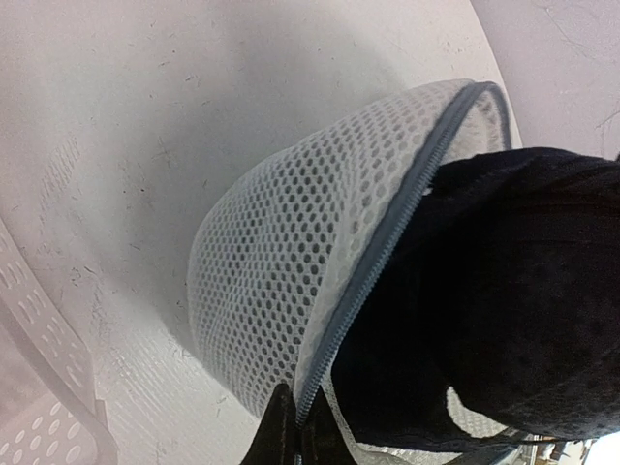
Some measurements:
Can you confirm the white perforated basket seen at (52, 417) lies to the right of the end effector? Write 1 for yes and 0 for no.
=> 0
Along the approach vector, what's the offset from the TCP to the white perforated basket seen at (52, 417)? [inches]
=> Approx. 0.3 inches
